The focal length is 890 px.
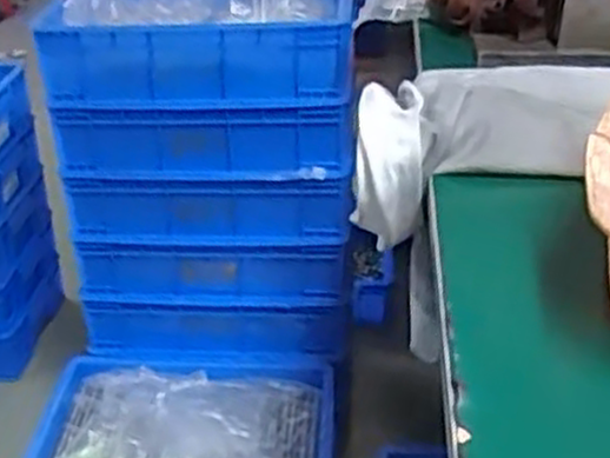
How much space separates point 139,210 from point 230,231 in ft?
0.42

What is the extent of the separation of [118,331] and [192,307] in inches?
4.93

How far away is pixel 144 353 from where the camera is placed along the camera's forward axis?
131.5cm

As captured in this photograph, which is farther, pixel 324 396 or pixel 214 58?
pixel 324 396

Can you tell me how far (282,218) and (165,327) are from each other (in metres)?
0.26

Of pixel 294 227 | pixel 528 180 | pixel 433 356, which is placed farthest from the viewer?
pixel 294 227

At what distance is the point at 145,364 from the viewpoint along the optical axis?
1303mm

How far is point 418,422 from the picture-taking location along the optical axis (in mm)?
1559

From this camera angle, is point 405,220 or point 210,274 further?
point 210,274

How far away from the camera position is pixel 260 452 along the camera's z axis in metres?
1.17

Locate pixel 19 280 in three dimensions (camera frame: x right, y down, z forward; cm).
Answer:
(-51.7, 9.4, 157.7)

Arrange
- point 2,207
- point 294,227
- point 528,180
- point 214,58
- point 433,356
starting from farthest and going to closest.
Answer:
point 2,207, point 294,227, point 214,58, point 433,356, point 528,180

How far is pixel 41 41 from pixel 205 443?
0.57 metres

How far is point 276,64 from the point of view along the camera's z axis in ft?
3.64

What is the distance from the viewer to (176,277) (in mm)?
1275

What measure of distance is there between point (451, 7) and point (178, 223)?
497mm

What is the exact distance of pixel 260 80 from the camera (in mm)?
1116

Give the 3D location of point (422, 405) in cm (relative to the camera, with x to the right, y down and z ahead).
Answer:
(20.4, 30.9, 156.7)

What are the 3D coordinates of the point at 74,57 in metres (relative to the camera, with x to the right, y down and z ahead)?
(-0.291, -0.217, 1.112)

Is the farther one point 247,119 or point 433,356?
point 247,119

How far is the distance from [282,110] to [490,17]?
324mm

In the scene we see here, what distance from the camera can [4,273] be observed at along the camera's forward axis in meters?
1.52

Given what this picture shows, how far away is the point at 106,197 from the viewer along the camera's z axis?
1.21 meters
